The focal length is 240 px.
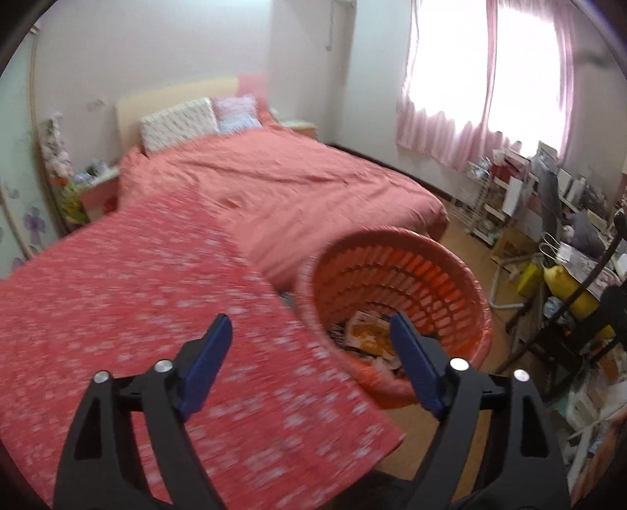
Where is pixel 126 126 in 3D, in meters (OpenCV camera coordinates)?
(-1.493, -1.051, 1.278)

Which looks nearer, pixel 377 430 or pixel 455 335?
pixel 377 430

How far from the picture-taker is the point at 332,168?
3.943ft

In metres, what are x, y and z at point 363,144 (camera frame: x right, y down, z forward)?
(0.608, -1.333, 2.607)

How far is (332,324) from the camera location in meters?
0.445

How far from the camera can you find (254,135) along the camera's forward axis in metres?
1.687

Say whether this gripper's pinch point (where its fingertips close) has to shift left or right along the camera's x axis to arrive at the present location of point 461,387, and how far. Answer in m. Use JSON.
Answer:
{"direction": "right", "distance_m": 0.047}

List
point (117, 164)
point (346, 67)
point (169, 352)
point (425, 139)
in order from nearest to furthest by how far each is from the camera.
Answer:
point (169, 352)
point (117, 164)
point (425, 139)
point (346, 67)

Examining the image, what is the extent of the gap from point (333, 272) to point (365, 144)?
2662 millimetres

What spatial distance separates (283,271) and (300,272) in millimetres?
352

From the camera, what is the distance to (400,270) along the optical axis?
409 mm

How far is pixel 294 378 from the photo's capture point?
7.20 inches

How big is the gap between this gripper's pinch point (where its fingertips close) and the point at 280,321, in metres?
0.104

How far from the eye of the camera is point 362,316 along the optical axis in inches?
17.93

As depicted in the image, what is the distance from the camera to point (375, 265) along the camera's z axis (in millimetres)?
408

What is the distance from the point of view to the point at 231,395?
166mm

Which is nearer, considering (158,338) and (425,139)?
(158,338)

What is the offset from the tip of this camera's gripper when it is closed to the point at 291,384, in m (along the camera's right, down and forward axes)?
(-0.017, 0.070, 0.048)

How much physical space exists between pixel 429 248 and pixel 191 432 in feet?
1.295

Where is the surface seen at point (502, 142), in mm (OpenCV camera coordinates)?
(1564, -944, 1343)

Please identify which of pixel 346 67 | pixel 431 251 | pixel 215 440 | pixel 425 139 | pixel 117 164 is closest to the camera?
pixel 215 440

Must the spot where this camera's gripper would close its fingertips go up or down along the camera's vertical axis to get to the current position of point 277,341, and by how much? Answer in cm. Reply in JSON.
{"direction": "down", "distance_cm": 4.2}

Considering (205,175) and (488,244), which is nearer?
(205,175)

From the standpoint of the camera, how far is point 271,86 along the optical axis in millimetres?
1987

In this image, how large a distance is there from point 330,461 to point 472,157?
7.465 feet

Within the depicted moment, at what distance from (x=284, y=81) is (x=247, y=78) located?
0.447 m

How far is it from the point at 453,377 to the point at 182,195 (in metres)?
0.494
